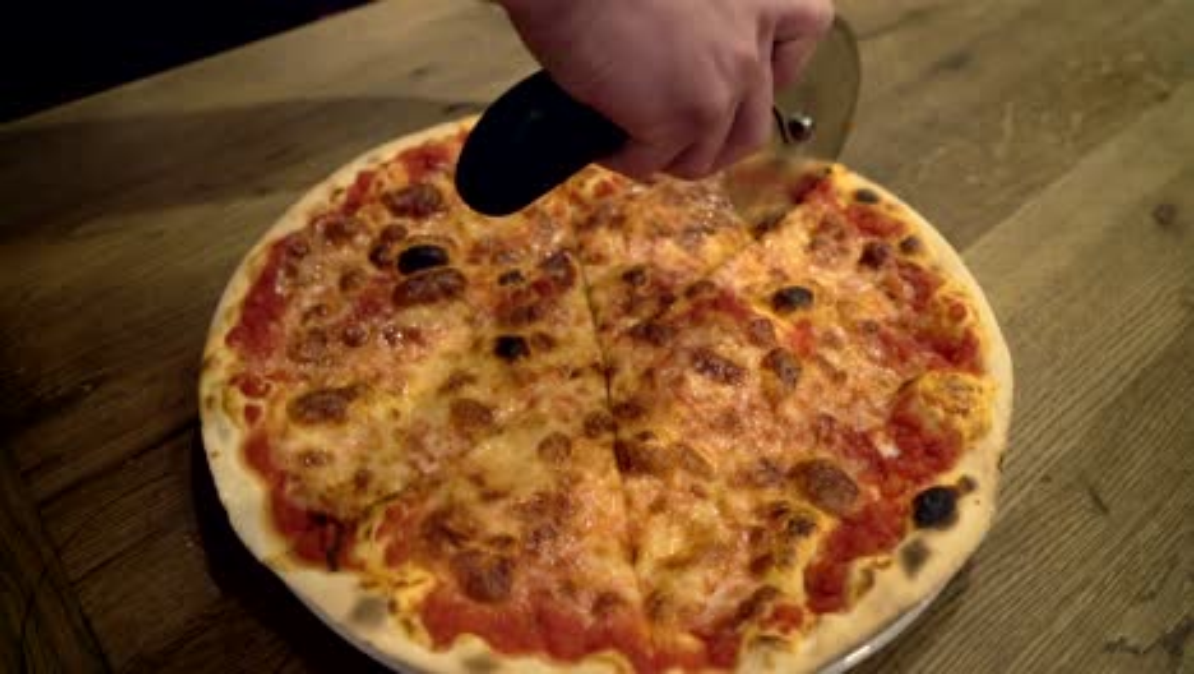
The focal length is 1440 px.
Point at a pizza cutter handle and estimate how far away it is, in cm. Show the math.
Location: (529, 146)
Edge pixels: (457, 190), (595, 111)
Span in the image = √((595 - 457)² + (190 - 111)²) = 159 px
Real span ≈ 6.6 cm
Depth = focal length × real span / span in the image = 1440 × 6.6 / 159 = 59.8 cm
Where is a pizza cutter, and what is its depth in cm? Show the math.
Location: (585, 136)
Edge pixels: (457, 167), (850, 111)
Span in the image = √((850 - 457)² + (167 - 111)²) = 397 px
Real span ≈ 16.7 cm
Depth = focal length × real span / span in the image = 1440 × 16.7 / 397 = 60.6 cm
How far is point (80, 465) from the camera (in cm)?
70.0
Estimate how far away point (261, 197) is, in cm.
86.2
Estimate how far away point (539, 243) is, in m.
0.765
